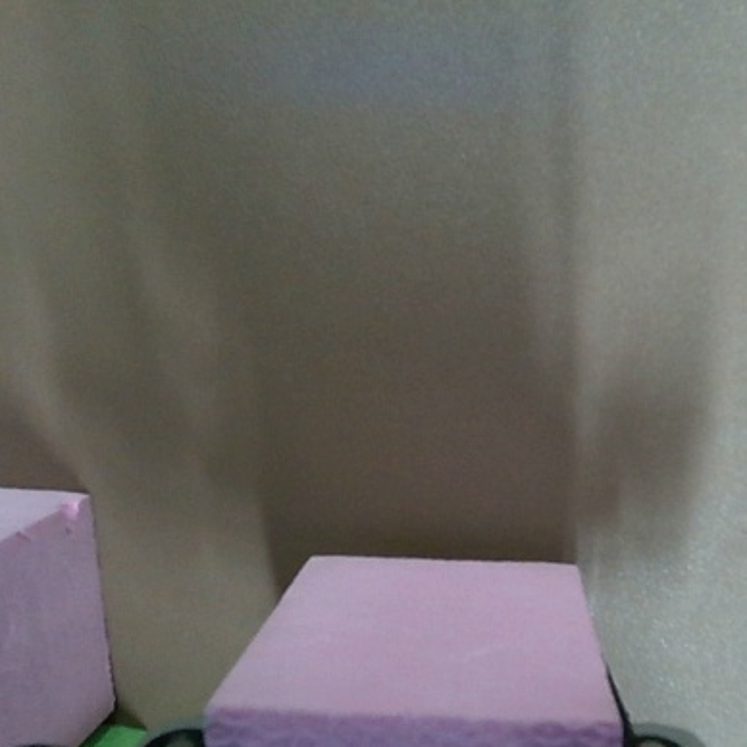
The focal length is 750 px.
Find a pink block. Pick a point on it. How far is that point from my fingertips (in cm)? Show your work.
Where the fingertips would meet: pixel (436, 706), depth ≈ 16.4 cm
Pink block: pixel (414, 722), depth ≈ 10.5 cm
Forward = object depth − fingertip depth = 10.5 − 16.4 = -5.9 cm
Right of the fingertips ≈ 0.1 cm
Down from the fingertips ≈ -2.0 cm
Total distance = √(forward² + right² + down²) = √((-5.9)² + 0.1² + (-2.0)²) = 6.2 cm
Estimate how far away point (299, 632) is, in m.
0.13
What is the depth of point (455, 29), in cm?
14.4
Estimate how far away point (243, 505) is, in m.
0.17
